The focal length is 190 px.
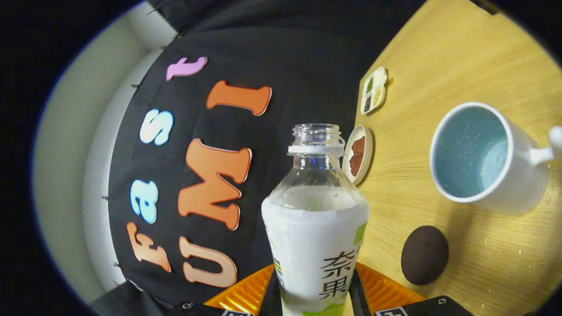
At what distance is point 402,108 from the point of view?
38.8 cm

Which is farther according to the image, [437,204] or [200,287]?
[200,287]

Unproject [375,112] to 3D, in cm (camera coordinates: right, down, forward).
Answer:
(27.2, -16.2, 51.5)

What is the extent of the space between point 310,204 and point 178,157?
835mm

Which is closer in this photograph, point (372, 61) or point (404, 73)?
point (404, 73)

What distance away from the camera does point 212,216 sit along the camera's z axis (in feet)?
2.323

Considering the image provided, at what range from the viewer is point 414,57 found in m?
0.345

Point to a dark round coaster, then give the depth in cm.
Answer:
(424,255), 16.5 cm

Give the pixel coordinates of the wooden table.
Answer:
[463,62]

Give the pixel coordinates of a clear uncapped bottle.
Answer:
(316, 241)

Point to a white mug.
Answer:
[490,159]

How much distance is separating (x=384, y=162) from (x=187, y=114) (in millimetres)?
824

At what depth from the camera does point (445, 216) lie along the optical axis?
6.46 inches

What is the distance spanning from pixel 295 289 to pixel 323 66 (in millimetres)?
947

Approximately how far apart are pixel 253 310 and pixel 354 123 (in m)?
0.778

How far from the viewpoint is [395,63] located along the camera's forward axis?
43.5 centimetres

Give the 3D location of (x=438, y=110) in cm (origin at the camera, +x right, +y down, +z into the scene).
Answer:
(27.7, -11.4, 26.1)

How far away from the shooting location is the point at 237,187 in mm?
722

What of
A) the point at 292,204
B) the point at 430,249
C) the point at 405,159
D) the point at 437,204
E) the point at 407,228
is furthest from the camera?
the point at 405,159

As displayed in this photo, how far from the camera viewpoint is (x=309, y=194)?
0.298 feet

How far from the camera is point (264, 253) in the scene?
0.673 m
